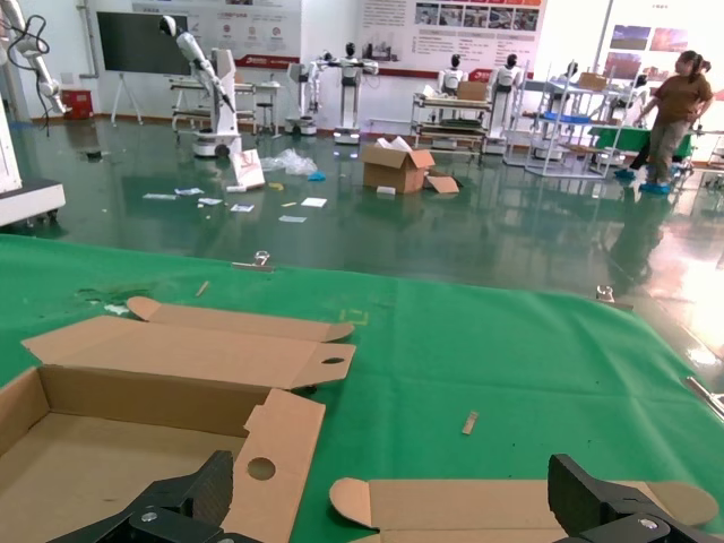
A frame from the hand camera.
Query: When you look at this photo, can you tell me which of the two, the small brown scrap at x=470, y=424 or point x=345, y=166, is positioned farther away from the camera that took it?
Result: It's point x=345, y=166.
Query: Find the depth of the plain lid at x=509, y=503.
Result: About 0.35 m.
Query: Next: depth of point x=412, y=114 minus depth of the empty box at x=125, y=453.
Result: That's about 5.17 m.
Query: Which of these is closer to the viewer: point x=697, y=201 or point x=275, y=506?
Result: point x=275, y=506
Query: For this image, determine the depth of point x=298, y=441.
Result: The depth is 0.34 m.
